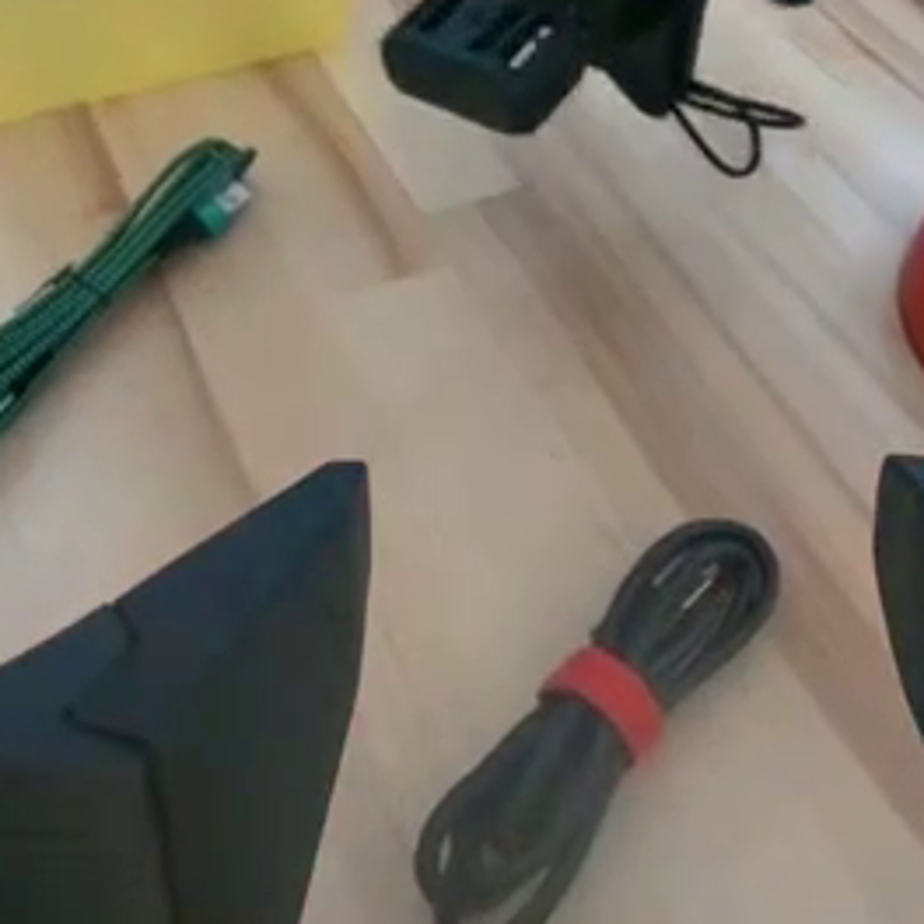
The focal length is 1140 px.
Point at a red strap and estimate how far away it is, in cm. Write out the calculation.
Location: (593, 673)
Edges: (566, 662), (659, 736)
Apparent span = sqrt((659 - 566)^2 + (736 - 662)^2) = 119 px
Real span: about 2.9 cm
Depth = focal length * real span / apparent span = 1140 * 2.9 / 119 = 27.8 cm
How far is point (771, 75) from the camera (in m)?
0.49
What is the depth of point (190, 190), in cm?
38.6
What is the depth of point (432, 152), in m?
0.44
